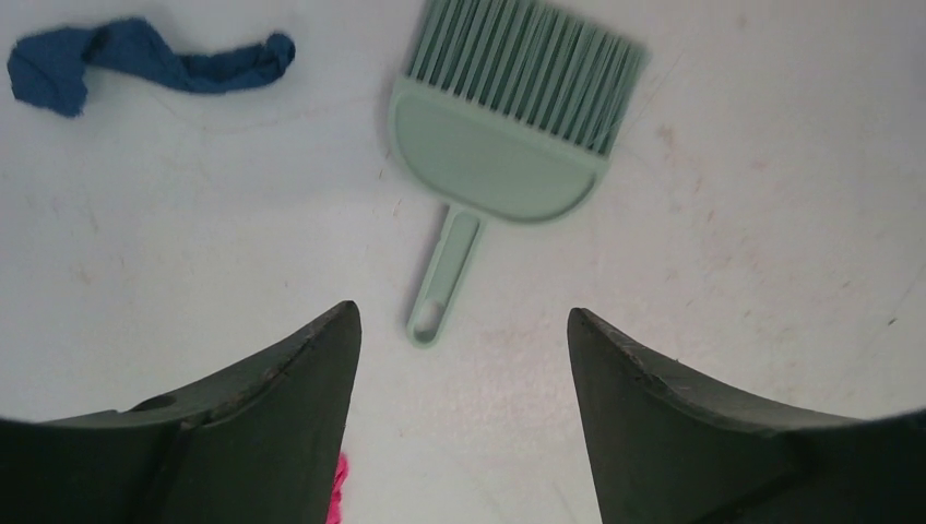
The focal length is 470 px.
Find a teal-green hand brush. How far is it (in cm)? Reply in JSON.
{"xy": [512, 92], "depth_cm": 25.1}
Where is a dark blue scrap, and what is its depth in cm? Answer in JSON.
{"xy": [123, 46], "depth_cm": 22.6}
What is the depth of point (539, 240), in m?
0.261
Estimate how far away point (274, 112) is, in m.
0.247
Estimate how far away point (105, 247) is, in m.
0.252
